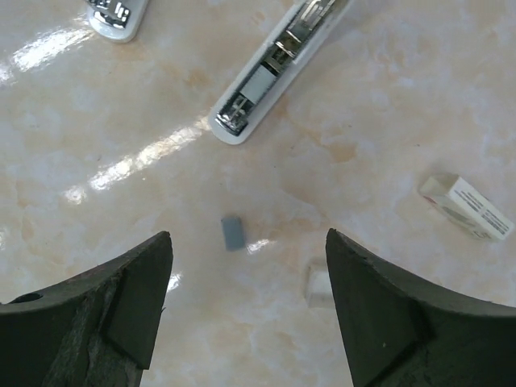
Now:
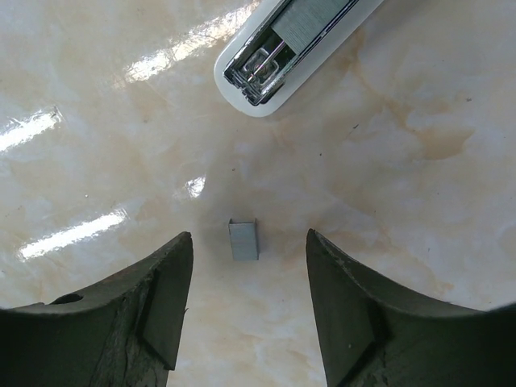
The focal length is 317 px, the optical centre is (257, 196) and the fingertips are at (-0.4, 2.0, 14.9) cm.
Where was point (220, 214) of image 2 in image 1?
[214, 217]
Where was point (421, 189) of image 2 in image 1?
[338, 182]
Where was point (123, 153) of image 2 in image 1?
[145, 182]
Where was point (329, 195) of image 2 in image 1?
[285, 194]
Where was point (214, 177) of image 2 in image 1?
[208, 191]
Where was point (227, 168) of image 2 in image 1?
[217, 184]
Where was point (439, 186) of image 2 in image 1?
[348, 178]
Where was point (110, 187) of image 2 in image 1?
[133, 208]
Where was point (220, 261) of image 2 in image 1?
[216, 255]
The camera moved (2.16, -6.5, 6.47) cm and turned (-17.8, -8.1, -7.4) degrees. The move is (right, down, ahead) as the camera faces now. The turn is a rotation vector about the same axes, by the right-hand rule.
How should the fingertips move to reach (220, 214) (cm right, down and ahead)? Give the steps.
Match in image 1: (214, 217)
Lens distortion: small
With the camera's turn undone = (214, 217) rotated by (17.8, 8.1, 7.4) degrees = (263, 114)
Disparity in y = 114 - 214 = -100 px
Pixels from centre = 114 - 196 = -82 px
Depth = (focal length * move down - pixels from centre * move ahead) / disparity = (317 * (-6.5) - (-82) * 6.47) / (-100) = (-2060.5 - (-530.54)) / (-100) = -1529.96 / (-100) = 15.3 cm
Right of the camera = (x - centre x) * depth / focal length = (220 - 257) * 15.3 / 317 = -1.8 cm
Down from the camera = (y - centre y) * depth / focal length = (214 - 196) * 15.3 / 317 = 0.9 cm
Offset = (right, down, depth) - fingertips = (-1.8, 0.9, 15.3) - (-0.4, 2.0, 14.9) = (-1.4, -1.1, 0.4) cm
Between the fingers? maybe
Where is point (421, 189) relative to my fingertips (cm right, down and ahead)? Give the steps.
Match in image 1: (338, 182)
Lens distortion: small
With the camera's turn undone = (338, 182) rotated by (17.8, 8.1, 7.4) degrees = (403, 91)
Disparity in y = 91 - 189 = -98 px
Pixels from centre = 91 - 196 = -105 px
Depth = (focal length * move down - pixels from centre * move ahead) / disparity = (317 * (-6.5) - (-105) * 6.47) / (-98) = (-2060.5 - (-679.35)) / (-98) = -1381.15 / (-98) = 14.1 cm
Right of the camera = (x - centre x) * depth / focal length = (421 - 257) * 14.1 / 317 = 7.3 cm
Down from the camera = (y - centre y) * depth / focal length = (189 - 196) * 14.1 / 317 = -0.3 cm
Offset = (right, down, depth) - fingertips = (7.3, -0.3, 14.1) - (-0.4, 2.0, 14.9) = (7.7, -2.3, -0.8) cm
Between the fingers? no
